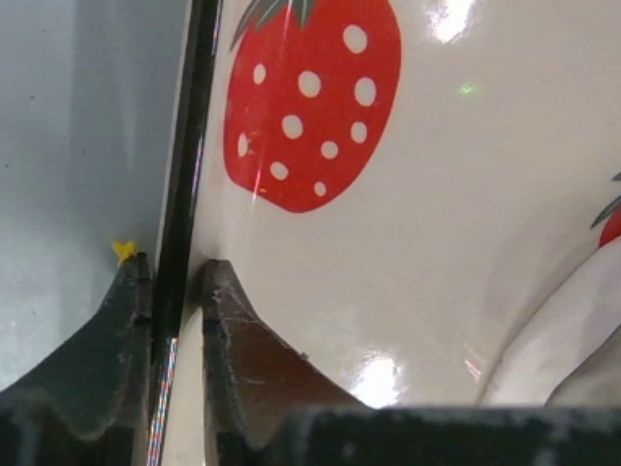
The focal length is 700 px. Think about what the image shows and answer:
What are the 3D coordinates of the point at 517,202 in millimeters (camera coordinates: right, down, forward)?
(51, -8, 190)

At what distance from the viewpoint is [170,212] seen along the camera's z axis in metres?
0.144

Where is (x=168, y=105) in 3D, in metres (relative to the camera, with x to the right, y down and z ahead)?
(-0.028, -0.025, 0.134)

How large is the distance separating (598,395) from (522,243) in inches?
2.04

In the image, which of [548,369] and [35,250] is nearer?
[35,250]

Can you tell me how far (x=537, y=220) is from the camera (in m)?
0.196

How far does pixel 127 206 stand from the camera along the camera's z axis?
14.1cm

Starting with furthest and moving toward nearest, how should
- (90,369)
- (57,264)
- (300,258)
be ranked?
(300,258) → (57,264) → (90,369)

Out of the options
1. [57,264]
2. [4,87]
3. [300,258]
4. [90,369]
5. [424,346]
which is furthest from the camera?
[424,346]

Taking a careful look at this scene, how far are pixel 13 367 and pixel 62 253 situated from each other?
3.0 cm

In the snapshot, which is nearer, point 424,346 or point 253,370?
point 253,370

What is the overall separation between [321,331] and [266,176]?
0.049m

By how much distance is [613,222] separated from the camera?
21.0cm

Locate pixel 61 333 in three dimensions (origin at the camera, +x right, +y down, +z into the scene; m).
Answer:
(-0.055, 0.022, 0.149)

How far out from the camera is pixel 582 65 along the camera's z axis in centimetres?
17.7

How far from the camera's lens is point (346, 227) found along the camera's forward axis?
16.9cm

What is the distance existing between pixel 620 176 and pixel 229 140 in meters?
0.114

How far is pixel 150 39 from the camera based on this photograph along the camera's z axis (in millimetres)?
126

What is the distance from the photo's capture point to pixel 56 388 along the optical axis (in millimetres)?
79

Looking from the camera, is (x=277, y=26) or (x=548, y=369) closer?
(x=277, y=26)

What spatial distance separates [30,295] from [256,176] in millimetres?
54

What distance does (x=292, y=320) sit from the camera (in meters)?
0.175

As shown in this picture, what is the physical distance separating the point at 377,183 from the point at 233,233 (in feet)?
0.118
